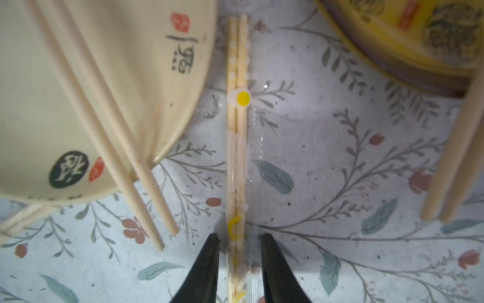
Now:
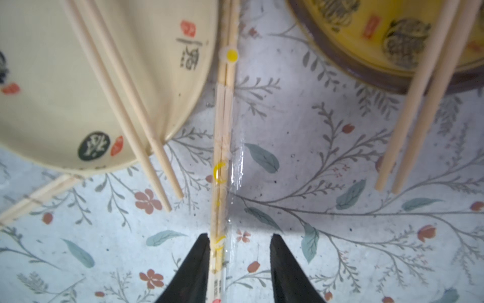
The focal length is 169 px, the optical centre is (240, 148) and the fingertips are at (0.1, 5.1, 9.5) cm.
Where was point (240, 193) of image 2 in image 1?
[247, 217]
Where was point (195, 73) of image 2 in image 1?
[190, 78]
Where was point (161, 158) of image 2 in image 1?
[149, 185]
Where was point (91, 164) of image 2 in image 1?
[64, 193]
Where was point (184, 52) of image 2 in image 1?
[176, 52]
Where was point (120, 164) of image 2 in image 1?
[99, 192]
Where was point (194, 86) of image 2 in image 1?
[189, 94]
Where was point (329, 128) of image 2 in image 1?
[354, 140]
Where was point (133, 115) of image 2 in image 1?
[113, 134]
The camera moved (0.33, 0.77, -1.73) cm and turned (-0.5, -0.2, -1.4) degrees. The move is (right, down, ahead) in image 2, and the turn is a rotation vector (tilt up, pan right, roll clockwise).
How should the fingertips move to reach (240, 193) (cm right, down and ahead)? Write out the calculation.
In image 1: (247, 217)
Lens distortion: small
With the camera's turn undone = (247, 217) rotated by (0.5, 0.2, 1.4) degrees = (246, 215)
Shift in y = 215 - 193 = 22 px
Pixels from centre = 215 - 148 = 67 px
Depth = (focal length × move down - pixels from centre × move ahead) / shift = (169 × 0.77 - 67 × (-1.73)) / 22 = (130.13 - (-115.91)) / 22 = 246.04 / 22 = 11.2 cm
Right of the camera ≈ 0.0 cm
Down from the camera ≈ 2.7 cm
From the fingertips = (right, down, depth) - fingertips = (0.0, 2.7, 11.2) - (0.1, 5.1, 9.5) = (-0.1, -2.4, 1.7) cm
If I closed now, would that point be between the fingertips? no
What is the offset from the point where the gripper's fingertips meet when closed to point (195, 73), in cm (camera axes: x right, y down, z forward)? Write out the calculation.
In image 1: (190, 78)
Lens distortion: small
With the camera's turn undone = (190, 78) rotated by (0.5, 0.2, 1.4) degrees = (192, 75)
Shift in x = 192 - 195 = -3 px, too small to triangulate
Estimated depth ≈ 8.1 cm
Right of the camera ≈ -2.1 cm
Down from the camera ≈ -3.3 cm
From the fingertips = (right, down, depth) - fingertips = (-2.1, -3.3, 8.1) - (0.1, 5.1, 9.5) = (-2.2, -8.4, -1.4) cm
If I closed now, would that point be between the fingertips? no
